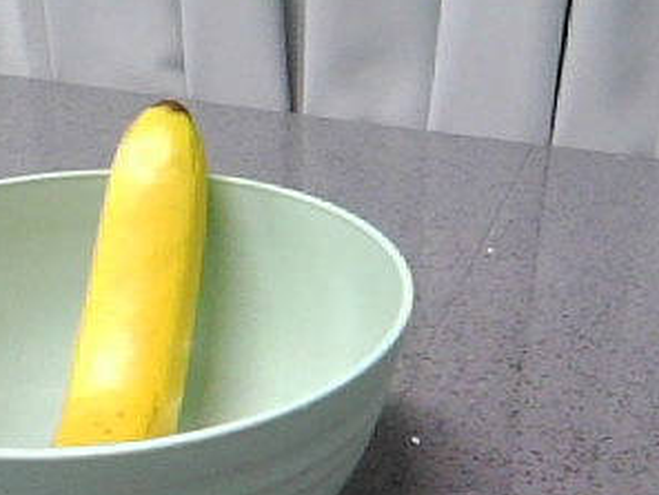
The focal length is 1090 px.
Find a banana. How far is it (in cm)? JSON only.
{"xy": [147, 271], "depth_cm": 38.3}
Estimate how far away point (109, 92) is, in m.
0.868
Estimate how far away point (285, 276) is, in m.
0.415
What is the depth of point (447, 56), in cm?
77.6
